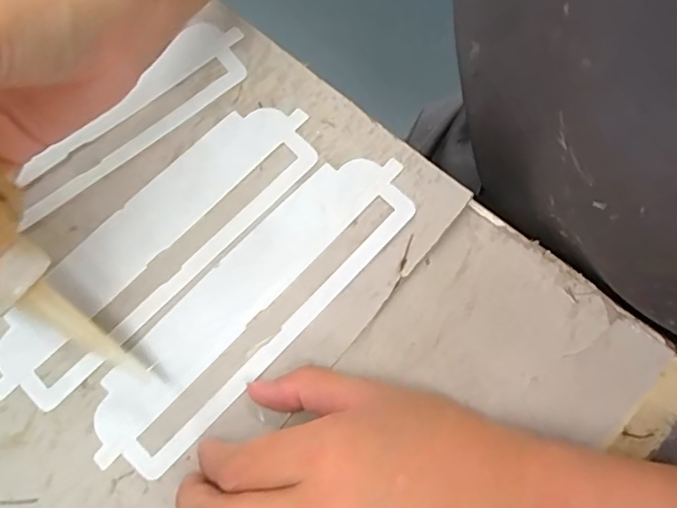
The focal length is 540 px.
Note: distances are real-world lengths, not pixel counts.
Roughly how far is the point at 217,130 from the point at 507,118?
145mm

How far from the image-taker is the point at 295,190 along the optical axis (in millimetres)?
275

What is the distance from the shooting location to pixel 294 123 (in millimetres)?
282

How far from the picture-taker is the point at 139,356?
258 millimetres

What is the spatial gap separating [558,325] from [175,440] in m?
0.187

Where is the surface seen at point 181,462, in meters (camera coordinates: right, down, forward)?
(-0.072, 0.095, 0.249)

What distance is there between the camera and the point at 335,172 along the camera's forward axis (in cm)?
27.5

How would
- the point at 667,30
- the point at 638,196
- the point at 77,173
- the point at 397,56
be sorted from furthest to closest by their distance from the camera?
the point at 397,56
the point at 77,173
the point at 638,196
the point at 667,30

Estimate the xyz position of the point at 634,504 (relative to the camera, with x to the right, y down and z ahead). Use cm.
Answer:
(10.6, 8.9, 19.2)

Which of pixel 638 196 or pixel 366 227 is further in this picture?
pixel 366 227

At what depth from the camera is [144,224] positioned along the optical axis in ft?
0.895

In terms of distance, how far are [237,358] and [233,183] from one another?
0.286 ft

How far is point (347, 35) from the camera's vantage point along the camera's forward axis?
124.7cm

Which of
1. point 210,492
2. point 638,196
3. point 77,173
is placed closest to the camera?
point 638,196

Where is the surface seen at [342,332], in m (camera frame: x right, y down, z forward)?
(0.002, 0.038, 0.260)

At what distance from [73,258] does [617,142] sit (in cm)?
24.6

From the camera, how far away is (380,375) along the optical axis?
25.7 centimetres

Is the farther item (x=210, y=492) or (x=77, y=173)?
(x=77, y=173)

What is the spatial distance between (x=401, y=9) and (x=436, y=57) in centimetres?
14.1

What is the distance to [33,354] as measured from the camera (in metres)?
0.259

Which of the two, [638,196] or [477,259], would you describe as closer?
[638,196]

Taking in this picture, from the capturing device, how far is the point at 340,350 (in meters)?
0.259

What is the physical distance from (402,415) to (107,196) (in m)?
0.179
